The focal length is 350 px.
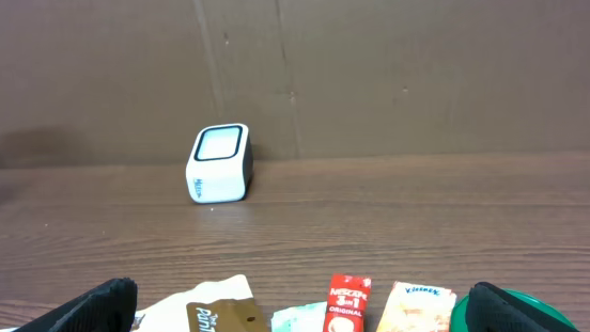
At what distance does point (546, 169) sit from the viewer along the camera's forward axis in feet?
1.621

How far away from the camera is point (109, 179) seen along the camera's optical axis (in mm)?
694

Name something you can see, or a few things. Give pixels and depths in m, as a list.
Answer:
- sachet (345, 321): 0.260 m
- scanner (219, 163): 0.526 m

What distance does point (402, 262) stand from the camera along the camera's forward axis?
0.364 m

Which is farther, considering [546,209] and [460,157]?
[460,157]

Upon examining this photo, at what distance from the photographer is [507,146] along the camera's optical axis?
560 millimetres

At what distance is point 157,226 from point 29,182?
443mm

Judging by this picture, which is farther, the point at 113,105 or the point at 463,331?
the point at 113,105

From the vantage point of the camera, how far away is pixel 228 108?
655 millimetres

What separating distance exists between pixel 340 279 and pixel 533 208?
0.928 ft

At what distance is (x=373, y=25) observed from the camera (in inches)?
21.03

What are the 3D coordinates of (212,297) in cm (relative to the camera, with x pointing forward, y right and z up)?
(34.3, -8.2, -13.1)

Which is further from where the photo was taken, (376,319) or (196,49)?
(196,49)

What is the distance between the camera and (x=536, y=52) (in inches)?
19.51

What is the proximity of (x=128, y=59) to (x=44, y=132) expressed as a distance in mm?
314

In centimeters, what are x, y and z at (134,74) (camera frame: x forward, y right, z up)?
(67.3, -30.9, 17.7)

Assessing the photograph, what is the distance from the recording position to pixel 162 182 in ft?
2.121

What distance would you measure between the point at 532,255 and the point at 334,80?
14.97 inches
